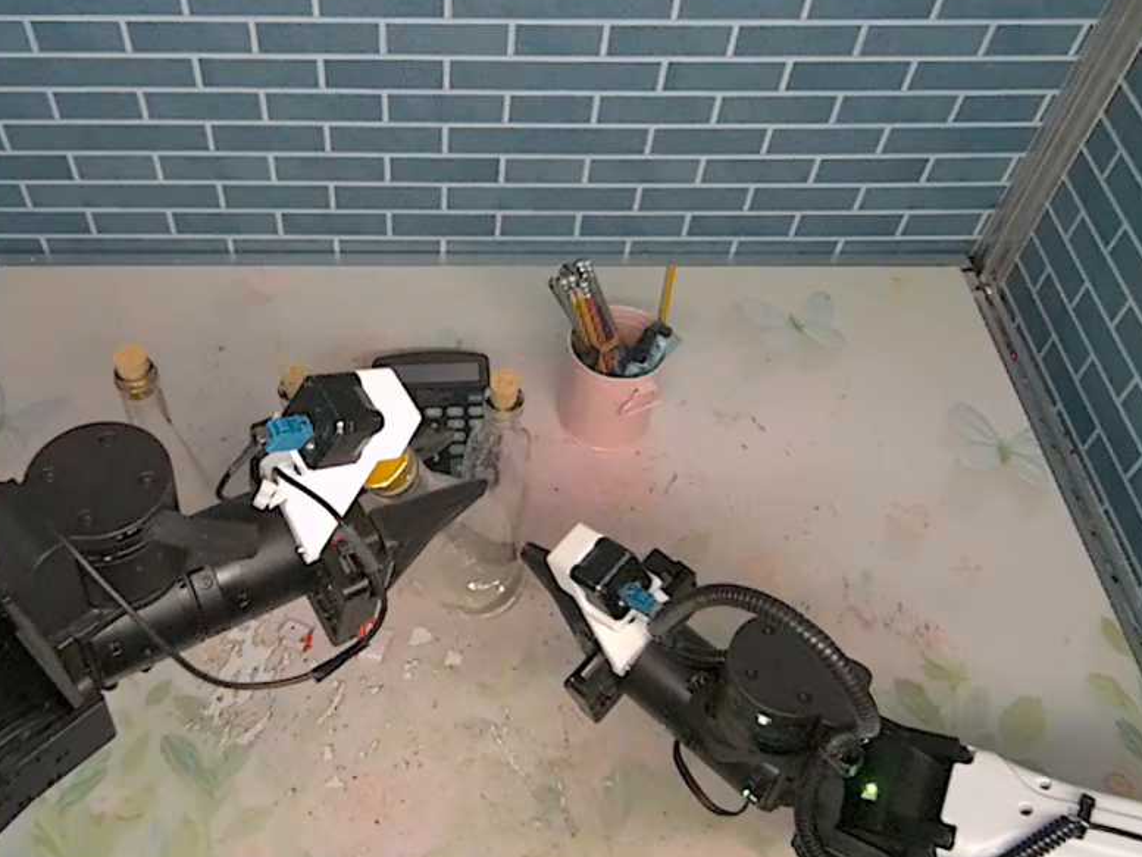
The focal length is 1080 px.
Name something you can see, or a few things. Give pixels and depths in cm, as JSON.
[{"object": "pens in bucket", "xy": [575, 285], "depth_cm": 97.2}]
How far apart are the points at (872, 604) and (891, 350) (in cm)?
32.3
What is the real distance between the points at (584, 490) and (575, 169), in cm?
35.5
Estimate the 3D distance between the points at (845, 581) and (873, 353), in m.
0.292
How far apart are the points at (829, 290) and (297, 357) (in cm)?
60.1
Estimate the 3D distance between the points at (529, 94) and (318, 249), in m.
0.319
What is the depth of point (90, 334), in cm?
117.9
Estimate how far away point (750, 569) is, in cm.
98.4
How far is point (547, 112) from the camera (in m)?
1.117
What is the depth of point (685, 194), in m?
1.204
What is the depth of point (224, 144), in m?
1.150
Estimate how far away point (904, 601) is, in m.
0.969
